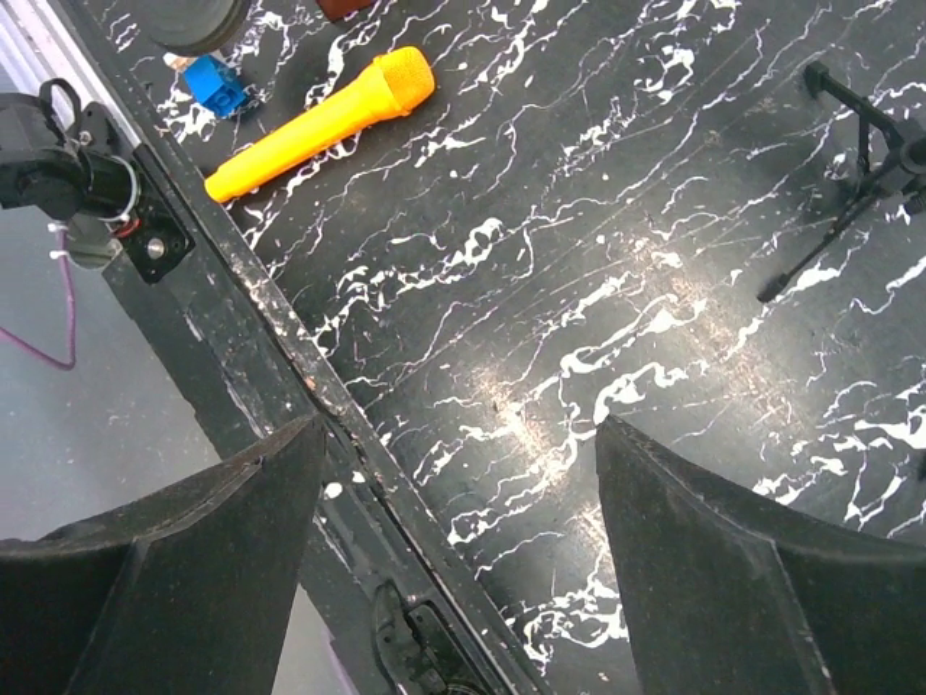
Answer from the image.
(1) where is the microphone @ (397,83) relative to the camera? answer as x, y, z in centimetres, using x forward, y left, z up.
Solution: (45.0, 5.3, 21.5)
